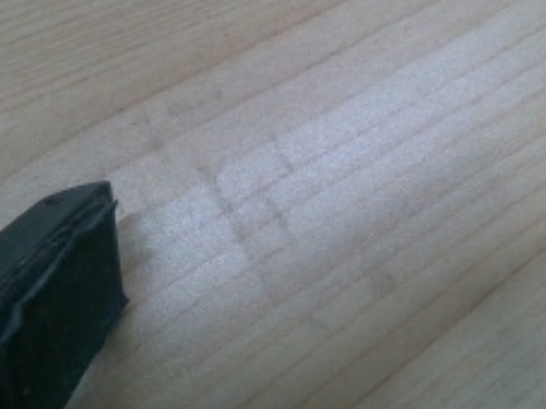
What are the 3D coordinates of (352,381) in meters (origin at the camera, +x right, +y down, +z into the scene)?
(0.016, 0.035, 0.106)

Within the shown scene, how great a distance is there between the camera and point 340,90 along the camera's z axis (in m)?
0.121

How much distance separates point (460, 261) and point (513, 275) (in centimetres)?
1.2

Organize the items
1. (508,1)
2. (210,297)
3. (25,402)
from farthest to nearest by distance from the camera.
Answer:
(508,1)
(210,297)
(25,402)

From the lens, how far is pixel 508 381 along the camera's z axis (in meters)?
0.108

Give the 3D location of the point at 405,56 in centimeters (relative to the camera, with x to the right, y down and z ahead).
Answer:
(3.2, -3.6, 12.5)

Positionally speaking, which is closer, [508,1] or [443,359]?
[443,359]

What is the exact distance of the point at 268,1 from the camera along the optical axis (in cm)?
12.5

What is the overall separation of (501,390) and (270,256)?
0.055 m

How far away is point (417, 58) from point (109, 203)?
0.081 m

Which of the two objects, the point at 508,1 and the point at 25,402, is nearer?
the point at 25,402

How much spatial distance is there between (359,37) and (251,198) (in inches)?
1.91

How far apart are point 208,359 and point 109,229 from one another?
3.5cm

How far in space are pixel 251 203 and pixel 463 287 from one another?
49 millimetres

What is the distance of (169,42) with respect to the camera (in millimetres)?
120

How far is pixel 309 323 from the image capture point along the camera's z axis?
108 mm

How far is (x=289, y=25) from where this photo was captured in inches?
4.87

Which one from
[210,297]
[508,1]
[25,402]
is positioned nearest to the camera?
[25,402]

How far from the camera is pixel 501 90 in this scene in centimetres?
12.5

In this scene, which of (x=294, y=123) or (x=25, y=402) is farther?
(x=294, y=123)

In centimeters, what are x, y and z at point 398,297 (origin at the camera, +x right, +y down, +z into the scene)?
(2.6, 1.9, 11.1)

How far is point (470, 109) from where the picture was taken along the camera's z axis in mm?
123

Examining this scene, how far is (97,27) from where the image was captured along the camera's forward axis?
11.9 cm
